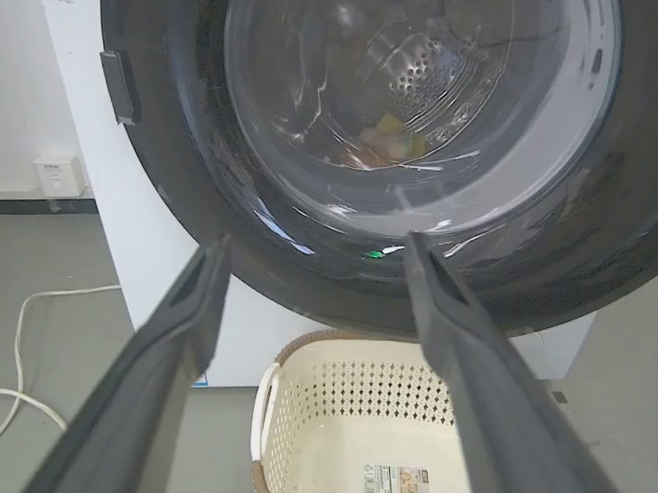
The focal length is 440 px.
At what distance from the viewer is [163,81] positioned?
367mm

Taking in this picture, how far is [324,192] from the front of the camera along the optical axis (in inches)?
18.86

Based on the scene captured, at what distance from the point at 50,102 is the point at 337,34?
0.849 m

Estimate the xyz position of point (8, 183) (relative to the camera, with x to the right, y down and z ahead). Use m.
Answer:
(-0.812, -0.159, 1.062)

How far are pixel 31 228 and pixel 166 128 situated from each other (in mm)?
893

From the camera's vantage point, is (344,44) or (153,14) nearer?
(153,14)

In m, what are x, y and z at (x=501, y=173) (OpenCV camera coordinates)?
(0.185, -0.079, 0.464)

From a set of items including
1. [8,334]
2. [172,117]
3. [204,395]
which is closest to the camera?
[172,117]

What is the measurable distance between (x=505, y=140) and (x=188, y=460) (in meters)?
0.559

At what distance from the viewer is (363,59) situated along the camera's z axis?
1.365 ft

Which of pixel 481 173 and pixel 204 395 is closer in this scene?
pixel 481 173

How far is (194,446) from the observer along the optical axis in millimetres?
602

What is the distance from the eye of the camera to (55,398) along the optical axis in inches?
26.02

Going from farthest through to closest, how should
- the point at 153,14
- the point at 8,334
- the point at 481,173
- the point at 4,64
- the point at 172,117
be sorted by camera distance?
the point at 4,64, the point at 8,334, the point at 481,173, the point at 172,117, the point at 153,14

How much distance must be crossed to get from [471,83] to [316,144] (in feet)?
0.555

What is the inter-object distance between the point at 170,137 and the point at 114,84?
6.3 centimetres

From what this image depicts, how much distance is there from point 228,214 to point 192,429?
0.354 m

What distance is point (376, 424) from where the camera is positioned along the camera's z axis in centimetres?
62.2

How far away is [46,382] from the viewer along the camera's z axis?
685mm

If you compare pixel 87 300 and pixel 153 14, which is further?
pixel 87 300

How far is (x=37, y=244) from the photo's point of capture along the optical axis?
99.4 cm

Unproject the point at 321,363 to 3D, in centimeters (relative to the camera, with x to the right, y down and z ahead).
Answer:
(-1.1, 15.4, 57.8)

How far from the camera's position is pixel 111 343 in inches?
29.37
